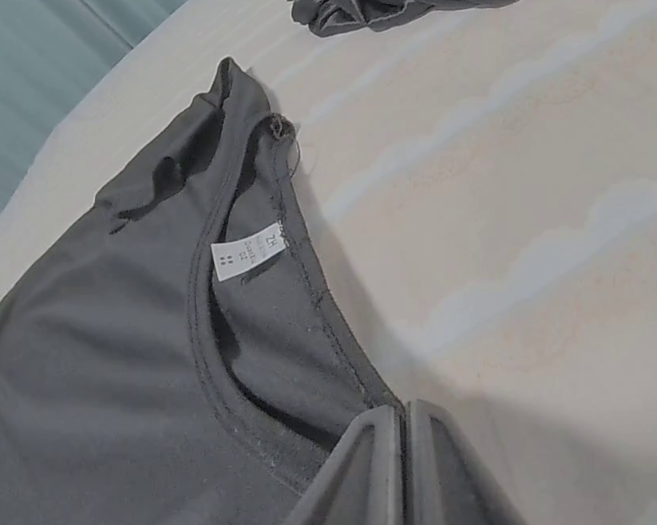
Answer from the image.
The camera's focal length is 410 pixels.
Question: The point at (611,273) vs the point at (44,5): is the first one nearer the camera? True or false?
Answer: true

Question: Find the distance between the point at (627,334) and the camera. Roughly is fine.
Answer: 9 cm

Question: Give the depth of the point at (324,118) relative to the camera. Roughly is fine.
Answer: 22 cm

